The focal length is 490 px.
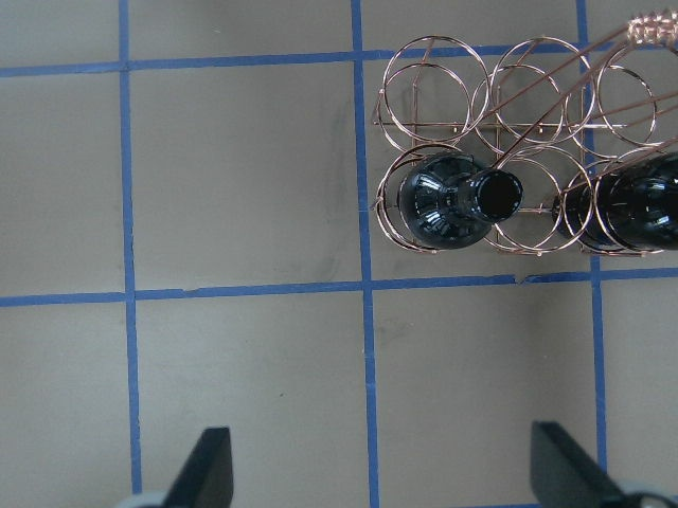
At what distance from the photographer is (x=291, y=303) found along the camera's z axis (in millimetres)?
508

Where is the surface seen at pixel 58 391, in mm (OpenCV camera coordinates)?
(-292, 142, 508)

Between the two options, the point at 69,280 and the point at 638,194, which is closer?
the point at 638,194

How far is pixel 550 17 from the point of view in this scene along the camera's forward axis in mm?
510

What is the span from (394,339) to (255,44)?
0.34 metres

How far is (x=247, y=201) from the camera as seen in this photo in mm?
508

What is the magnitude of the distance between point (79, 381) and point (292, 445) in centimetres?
23.0

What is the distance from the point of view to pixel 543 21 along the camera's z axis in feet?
1.67

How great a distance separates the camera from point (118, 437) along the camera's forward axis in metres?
0.51

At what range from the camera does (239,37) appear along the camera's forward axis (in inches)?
19.98

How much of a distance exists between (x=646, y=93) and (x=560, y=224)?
0.578 ft

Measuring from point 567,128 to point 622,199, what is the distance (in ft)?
0.50

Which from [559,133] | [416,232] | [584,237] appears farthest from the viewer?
[559,133]

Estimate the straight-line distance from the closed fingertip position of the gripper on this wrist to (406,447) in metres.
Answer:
0.38

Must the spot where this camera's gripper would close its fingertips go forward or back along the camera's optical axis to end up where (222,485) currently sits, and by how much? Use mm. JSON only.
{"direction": "back", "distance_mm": 26}

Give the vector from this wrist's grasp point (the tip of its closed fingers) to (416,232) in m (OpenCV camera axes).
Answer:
(0.043, -0.073, 0.196)

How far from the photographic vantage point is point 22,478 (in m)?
0.51

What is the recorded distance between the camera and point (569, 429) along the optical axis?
0.51m

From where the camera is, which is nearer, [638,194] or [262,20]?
[638,194]

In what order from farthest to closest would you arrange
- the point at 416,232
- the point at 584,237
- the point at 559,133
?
the point at 559,133
the point at 584,237
the point at 416,232

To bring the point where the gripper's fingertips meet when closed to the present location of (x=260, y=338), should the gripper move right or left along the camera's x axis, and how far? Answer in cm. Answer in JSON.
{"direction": "left", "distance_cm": 9.5}

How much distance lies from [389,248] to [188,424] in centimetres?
27.6

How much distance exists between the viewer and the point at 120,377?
508mm

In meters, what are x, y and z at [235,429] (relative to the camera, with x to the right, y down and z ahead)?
(-0.109, 0.181, 0.508)

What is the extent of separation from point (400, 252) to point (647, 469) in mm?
342

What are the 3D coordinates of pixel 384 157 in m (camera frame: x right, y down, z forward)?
(0.044, -0.100, 0.509)

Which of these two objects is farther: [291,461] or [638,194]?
[291,461]
